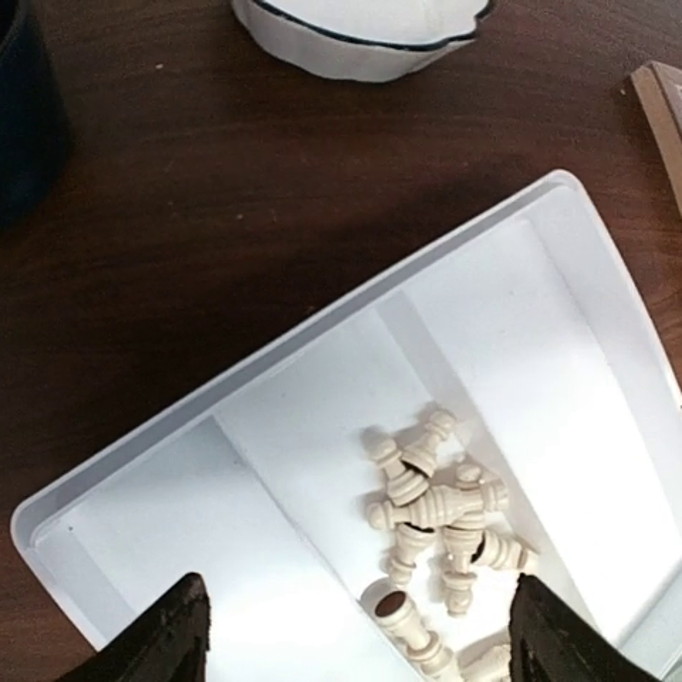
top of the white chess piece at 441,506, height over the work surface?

1.8 centimeters

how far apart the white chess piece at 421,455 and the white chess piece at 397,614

6.8 centimeters

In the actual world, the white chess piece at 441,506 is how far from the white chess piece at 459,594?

4.4 centimeters

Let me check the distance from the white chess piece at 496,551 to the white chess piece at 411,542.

4.1 centimeters

